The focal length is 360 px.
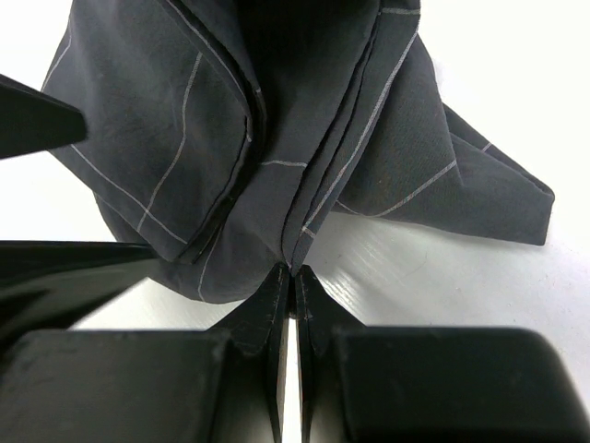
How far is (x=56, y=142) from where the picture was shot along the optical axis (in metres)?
0.136

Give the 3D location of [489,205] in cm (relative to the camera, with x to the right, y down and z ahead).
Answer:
(8.3, -0.6, 15.2)

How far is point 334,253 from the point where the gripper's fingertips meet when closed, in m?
0.048

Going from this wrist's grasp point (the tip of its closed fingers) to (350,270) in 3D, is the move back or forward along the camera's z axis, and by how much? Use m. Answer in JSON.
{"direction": "forward", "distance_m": 0.040}

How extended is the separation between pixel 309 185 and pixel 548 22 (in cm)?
12.9

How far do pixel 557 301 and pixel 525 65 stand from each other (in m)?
0.103

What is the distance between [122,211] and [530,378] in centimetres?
18.6

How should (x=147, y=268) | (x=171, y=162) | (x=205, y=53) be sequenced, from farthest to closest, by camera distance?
(x=171, y=162), (x=205, y=53), (x=147, y=268)

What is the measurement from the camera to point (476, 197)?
0.494 ft

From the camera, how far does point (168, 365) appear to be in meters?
0.036

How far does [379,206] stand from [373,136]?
1.27 inches

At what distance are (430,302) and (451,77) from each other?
10.7 cm

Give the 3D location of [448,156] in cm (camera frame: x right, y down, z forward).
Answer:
(6.3, -2.6, 14.6)

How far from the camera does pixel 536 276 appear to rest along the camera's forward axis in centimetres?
15.7

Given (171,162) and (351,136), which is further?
(171,162)

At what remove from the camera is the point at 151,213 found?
176 millimetres

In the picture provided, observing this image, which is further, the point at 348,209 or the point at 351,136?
the point at 348,209

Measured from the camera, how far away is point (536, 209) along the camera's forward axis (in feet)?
0.495

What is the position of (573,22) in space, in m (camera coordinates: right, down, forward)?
(0.119, -0.083, 0.152)

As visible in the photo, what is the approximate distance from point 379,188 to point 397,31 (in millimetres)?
61

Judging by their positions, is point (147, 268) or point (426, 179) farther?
point (426, 179)

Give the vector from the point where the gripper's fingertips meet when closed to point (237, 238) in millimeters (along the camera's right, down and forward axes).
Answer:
(-24, -13, 15)

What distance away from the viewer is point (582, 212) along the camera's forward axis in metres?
0.151

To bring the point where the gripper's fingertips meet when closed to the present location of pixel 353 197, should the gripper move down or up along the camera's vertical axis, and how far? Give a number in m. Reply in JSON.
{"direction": "up", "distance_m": 0.031}

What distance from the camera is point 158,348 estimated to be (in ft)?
0.112

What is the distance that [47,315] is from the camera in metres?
0.094

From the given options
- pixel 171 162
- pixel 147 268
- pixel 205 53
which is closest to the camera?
pixel 147 268
